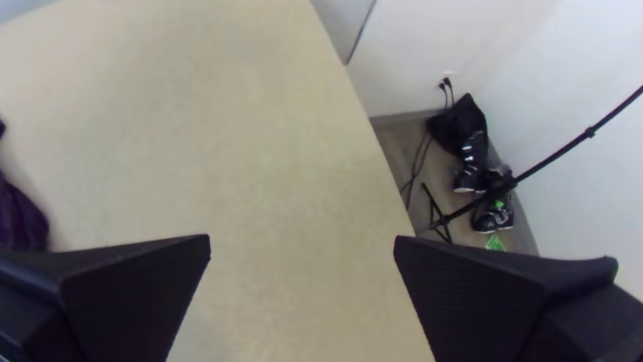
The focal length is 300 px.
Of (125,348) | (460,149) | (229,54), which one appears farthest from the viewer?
(460,149)

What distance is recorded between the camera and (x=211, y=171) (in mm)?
257

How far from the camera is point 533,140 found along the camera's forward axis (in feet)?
3.939

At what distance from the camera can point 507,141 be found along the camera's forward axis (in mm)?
1360

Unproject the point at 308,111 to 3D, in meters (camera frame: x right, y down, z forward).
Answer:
(-0.013, -0.073, 0.310)

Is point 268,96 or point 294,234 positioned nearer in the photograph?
point 294,234

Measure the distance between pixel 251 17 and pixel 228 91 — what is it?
0.455ft

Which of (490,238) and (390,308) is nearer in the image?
(390,308)

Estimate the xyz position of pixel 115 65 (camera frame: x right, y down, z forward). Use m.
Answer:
(-0.240, -0.133, 0.270)

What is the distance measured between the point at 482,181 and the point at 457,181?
144 millimetres

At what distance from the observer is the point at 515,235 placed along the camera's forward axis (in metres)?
1.425

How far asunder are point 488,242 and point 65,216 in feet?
5.344

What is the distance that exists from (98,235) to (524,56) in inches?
62.52

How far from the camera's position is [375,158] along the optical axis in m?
0.308

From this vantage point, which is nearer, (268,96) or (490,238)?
(268,96)

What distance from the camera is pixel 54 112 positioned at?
0.227 metres

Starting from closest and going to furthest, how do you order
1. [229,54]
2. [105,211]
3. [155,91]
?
[105,211]
[155,91]
[229,54]

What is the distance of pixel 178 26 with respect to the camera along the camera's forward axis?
0.316 metres

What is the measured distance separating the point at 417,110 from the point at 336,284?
4.254ft

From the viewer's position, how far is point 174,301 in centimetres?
7.6

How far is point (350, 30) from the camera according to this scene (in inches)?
29.56

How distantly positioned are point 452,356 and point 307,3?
45.6 centimetres

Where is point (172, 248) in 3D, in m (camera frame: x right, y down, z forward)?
(-0.042, 0.020, 0.076)
